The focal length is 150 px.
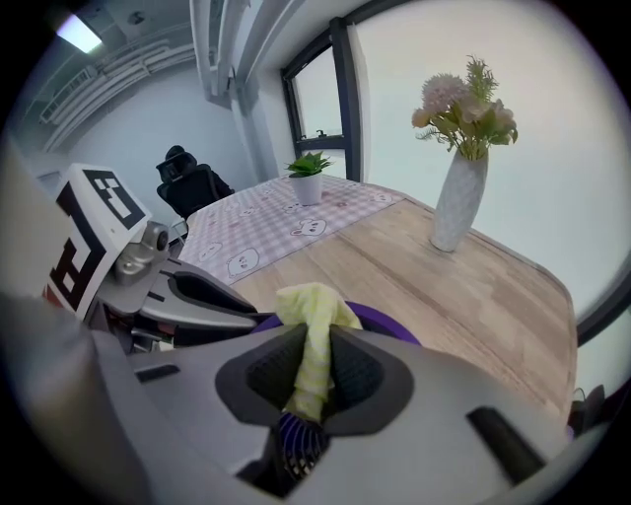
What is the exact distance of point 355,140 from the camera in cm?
86.9

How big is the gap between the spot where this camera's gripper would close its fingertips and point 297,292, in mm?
27

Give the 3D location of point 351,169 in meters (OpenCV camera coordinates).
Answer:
(0.242, -0.613, 1.008)

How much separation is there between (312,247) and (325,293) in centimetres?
20.5

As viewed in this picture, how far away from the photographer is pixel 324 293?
11.6 cm

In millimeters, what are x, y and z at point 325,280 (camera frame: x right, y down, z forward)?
(12, 48, 245)

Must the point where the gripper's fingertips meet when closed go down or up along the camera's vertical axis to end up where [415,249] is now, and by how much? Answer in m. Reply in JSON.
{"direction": "up", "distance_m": 0.058}

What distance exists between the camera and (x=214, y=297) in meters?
0.133

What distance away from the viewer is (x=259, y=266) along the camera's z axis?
29.2 cm

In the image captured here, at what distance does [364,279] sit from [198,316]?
220mm

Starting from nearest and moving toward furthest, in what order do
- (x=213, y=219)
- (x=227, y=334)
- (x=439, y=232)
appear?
(x=227, y=334) < (x=439, y=232) < (x=213, y=219)

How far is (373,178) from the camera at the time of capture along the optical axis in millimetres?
995

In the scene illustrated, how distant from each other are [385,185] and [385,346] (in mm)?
1087

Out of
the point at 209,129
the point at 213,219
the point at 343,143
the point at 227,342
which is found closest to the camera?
the point at 227,342

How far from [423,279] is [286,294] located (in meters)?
0.220

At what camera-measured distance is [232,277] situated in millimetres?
280

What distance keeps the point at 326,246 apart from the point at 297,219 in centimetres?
15.4

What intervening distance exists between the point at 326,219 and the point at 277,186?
47.4 centimetres

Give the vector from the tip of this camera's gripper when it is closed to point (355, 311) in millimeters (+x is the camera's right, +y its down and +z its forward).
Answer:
(38, -2, 15)

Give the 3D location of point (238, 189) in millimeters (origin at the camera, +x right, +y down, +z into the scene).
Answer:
(-1335, -1022, 2178)

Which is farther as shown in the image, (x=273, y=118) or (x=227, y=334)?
(x=273, y=118)

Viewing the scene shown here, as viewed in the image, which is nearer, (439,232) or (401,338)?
(401,338)

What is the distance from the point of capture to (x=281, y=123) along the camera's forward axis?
133.0cm

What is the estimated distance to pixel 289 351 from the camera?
0.080 m

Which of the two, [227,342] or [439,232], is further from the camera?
[439,232]

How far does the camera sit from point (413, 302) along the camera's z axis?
0.190 m

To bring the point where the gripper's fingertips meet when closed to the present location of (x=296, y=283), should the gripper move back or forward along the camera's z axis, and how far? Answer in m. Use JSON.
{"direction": "forward", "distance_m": 0.142}
